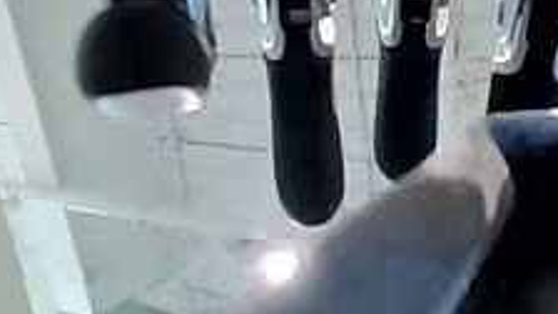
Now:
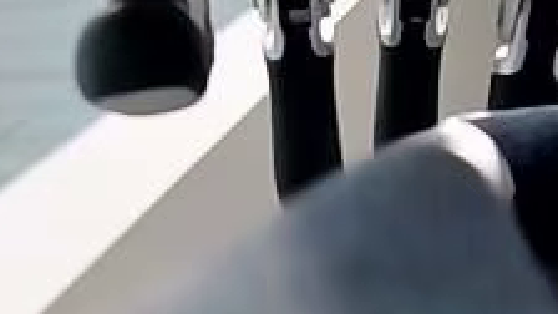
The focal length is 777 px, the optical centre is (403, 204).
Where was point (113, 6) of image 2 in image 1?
on the gripper
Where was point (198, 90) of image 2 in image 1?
on the gripper
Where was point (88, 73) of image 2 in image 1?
on the gripper
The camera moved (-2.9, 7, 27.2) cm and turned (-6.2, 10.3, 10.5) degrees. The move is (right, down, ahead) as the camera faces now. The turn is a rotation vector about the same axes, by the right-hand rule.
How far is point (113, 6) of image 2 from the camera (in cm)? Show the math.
Same point in image 1: it moves with the camera, so can't triangulate
Estimated depth ≈ 11.8 cm
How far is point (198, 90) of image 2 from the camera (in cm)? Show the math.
Same point in image 1: it moves with the camera, so can't triangulate
Estimated depth ≈ 12.0 cm
